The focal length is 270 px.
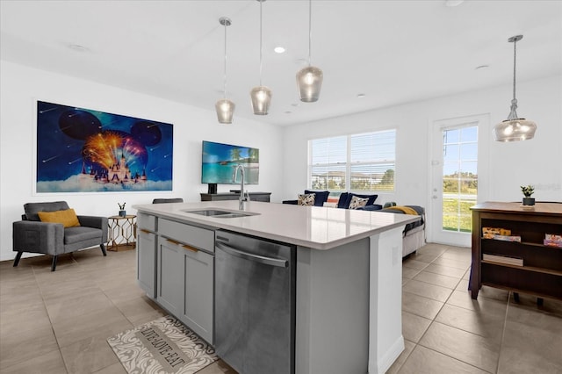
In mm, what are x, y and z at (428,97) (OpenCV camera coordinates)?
(2749, -1672, 5004)

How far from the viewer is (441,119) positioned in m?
5.02

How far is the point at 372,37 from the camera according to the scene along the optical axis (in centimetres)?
296

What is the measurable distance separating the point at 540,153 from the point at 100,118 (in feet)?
22.8

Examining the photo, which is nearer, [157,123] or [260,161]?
[157,123]

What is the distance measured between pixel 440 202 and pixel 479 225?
262 cm

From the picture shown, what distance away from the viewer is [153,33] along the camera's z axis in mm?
2926

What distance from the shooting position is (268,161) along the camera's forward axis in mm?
7328

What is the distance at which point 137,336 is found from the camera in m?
1.95

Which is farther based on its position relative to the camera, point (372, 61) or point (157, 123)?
point (157, 123)

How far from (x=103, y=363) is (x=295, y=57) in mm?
3505

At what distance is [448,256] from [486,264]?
152cm

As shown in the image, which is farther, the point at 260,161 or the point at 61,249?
the point at 260,161

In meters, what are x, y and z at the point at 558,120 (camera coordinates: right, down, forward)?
(4.10, -0.98, 3.99)

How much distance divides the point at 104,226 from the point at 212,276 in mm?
3178

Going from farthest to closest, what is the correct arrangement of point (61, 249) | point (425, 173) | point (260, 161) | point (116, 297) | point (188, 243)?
1. point (260, 161)
2. point (425, 173)
3. point (61, 249)
4. point (116, 297)
5. point (188, 243)

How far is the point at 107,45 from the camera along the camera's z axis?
10.4ft

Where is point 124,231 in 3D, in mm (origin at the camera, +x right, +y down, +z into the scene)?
(-2794, 790, 4801)

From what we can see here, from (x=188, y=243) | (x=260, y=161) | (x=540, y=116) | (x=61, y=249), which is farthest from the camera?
(x=260, y=161)

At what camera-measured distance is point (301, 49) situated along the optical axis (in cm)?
322

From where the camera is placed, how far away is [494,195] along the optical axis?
14.7ft

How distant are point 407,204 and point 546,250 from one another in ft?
9.59

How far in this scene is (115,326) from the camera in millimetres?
2102
